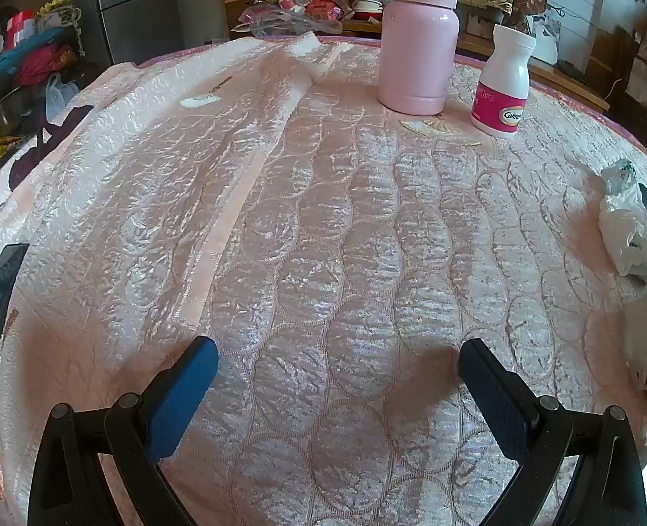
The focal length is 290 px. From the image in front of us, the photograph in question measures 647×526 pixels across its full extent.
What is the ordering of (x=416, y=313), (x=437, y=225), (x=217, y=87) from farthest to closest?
1. (x=217, y=87)
2. (x=437, y=225)
3. (x=416, y=313)

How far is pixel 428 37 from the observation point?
0.163 m

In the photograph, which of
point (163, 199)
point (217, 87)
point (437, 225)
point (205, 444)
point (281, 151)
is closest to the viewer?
point (205, 444)

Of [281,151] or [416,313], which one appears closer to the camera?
[416,313]

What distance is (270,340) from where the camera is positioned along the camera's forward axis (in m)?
0.114

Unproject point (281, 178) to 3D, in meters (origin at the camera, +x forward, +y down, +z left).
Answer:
(0.174, -0.053, 0.027)

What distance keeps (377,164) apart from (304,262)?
0.294 feet

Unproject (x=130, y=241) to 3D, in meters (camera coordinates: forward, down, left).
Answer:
(0.148, -0.013, 0.120)

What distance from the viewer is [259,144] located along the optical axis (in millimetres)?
199

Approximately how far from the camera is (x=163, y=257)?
0.140 metres

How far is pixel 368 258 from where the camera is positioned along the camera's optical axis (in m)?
0.136

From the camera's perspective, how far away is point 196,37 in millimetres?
1301

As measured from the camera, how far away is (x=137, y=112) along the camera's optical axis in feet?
0.811

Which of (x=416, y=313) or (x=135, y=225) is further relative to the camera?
(x=135, y=225)

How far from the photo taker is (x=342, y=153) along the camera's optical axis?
7.38 inches

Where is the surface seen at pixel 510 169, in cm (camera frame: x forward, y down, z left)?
(18.0, -7.4, -14.5)

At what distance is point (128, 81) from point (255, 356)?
64.4 centimetres

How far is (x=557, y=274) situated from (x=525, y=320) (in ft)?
0.146

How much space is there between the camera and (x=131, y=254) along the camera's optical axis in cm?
14.2

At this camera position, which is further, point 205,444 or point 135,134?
point 135,134

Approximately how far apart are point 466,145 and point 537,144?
0.104 metres
